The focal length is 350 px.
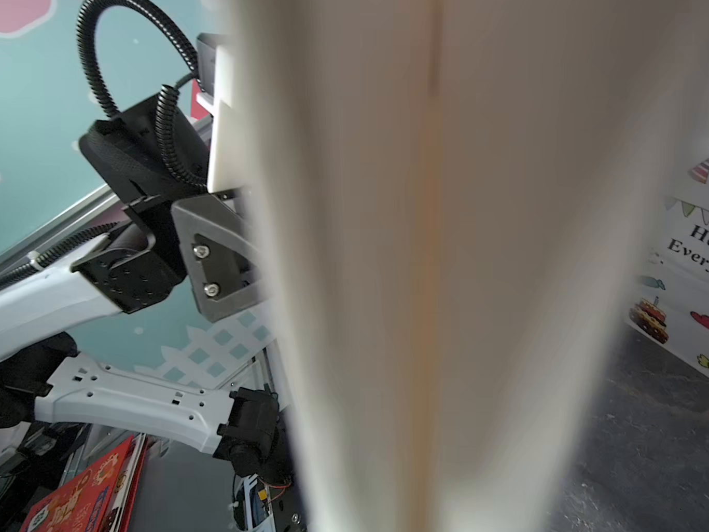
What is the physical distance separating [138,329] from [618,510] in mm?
806

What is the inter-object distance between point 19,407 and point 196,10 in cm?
55.6

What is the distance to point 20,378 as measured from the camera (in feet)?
1.36

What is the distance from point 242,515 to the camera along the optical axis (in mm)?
560

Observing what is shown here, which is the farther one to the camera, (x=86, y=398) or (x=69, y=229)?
(x=69, y=229)

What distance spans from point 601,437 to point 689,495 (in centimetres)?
8.2

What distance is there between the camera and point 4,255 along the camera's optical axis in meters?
0.62

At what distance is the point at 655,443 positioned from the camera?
32.8cm

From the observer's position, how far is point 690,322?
323 millimetres

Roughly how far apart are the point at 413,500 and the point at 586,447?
34.3 cm

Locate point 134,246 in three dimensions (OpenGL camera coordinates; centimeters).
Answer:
(-17.3, 1.5, -30.9)

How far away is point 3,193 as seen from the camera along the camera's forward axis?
1.985ft

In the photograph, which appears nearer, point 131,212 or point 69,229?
point 131,212

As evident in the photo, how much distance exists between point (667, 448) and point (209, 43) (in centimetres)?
51.3

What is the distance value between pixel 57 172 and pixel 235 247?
1.913ft

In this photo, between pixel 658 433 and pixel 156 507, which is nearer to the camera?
pixel 658 433

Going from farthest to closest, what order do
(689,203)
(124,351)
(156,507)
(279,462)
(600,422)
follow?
(124,351) > (156,507) > (279,462) > (600,422) > (689,203)

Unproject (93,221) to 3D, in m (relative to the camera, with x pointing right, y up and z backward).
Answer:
(-0.423, 0.069, -0.641)

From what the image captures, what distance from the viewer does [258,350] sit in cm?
84.6

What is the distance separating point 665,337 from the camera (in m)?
0.37

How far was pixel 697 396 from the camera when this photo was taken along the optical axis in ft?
1.09

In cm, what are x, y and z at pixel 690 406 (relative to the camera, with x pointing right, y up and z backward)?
(36.5, -14.2, -33.1)

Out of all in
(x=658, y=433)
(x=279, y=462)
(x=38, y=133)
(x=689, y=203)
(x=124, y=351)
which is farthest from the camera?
(x=124, y=351)
